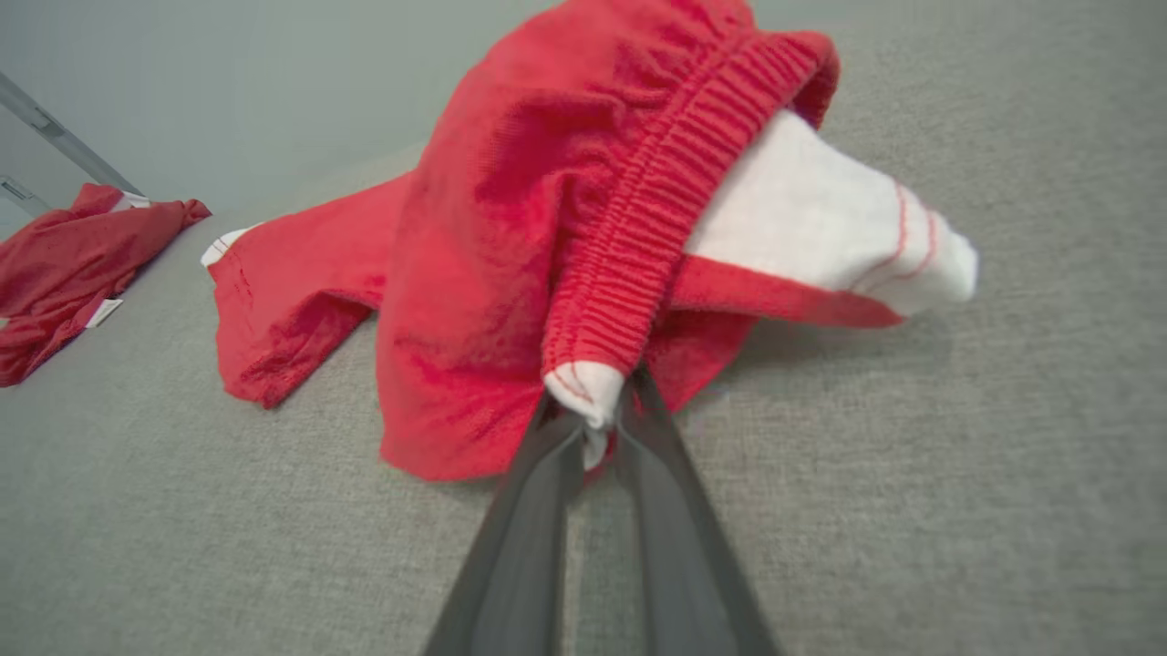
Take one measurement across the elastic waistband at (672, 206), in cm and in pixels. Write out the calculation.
Real size ~ 9.1 cm
Opposite edges: (547, 371), (805, 32)
Size in the image = sqrt((805 - 547)**2 + (371 - 32)**2) = 426 px
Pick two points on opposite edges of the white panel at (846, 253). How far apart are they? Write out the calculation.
Real size ~ 5.0 cm
Opposite edges: (728, 175), (928, 308)
Size in the image = sqrt((928 - 728)**2 + (308 - 175)**2) = 240 px
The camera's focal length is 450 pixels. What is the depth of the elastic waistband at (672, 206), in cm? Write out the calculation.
Distance = focal length * real size / size in the image = 450 * 9.1 / 426 = 9.6 cm
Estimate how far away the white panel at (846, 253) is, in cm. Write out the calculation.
Distance = focal length * real size / size in the image = 450 * 5.0 / 240 = 9.4 cm
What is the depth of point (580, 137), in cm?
9.0
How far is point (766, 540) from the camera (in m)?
0.09
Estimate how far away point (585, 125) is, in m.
0.09
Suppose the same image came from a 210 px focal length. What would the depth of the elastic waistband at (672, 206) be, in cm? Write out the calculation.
Distance = focal length * real size / size in the image = 210 * 9.1 / 426 = 4.5 cm
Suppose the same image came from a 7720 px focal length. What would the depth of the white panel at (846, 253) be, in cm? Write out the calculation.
Distance = focal length * real size / size in the image = 7720 * 5.0 / 240 = 160.8 cm
